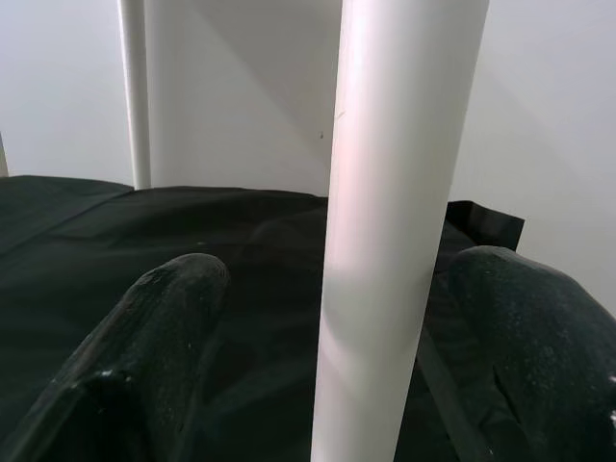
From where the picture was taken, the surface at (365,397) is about 10.8 centimetres away.
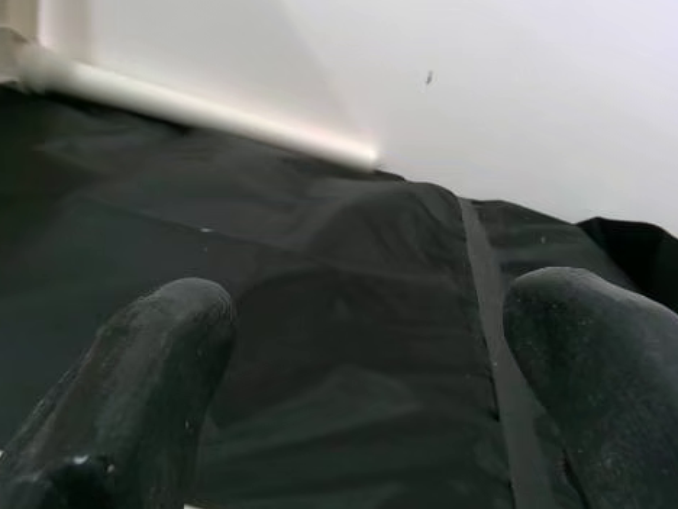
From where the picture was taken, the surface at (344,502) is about 17.8 centimetres away.
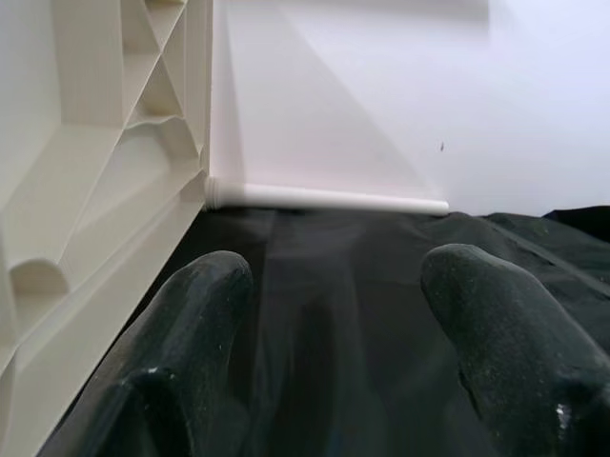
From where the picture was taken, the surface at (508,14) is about 55.6 centimetres away.
